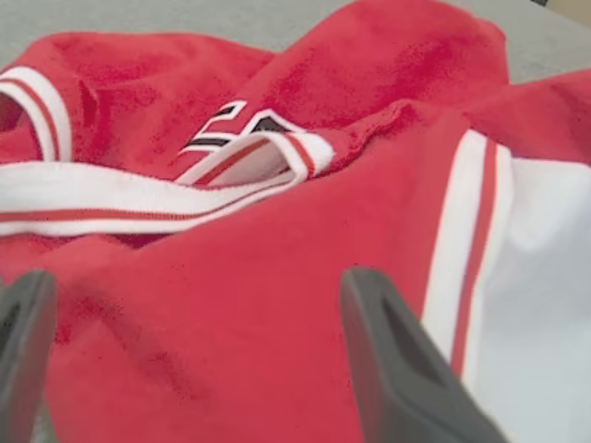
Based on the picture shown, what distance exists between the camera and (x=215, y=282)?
7.39 inches

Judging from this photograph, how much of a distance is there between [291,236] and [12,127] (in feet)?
0.350

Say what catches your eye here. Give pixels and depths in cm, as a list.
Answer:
- garment [278, 298]: 18.9 cm

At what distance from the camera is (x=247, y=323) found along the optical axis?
0.184 metres

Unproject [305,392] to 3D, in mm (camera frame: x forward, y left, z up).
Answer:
(177, -2, -43)

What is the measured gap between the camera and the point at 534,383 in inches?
8.04

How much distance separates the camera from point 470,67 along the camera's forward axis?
27.7 centimetres

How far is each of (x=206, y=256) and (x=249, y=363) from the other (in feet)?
0.105

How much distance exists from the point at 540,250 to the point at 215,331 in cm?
9.4

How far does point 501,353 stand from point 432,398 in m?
0.124

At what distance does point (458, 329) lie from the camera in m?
0.186

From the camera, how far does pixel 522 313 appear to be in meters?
0.206

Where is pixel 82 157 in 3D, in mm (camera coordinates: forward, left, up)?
(250, 77, 24)

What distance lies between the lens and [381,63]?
0.890 feet

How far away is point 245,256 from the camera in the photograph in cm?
19.3
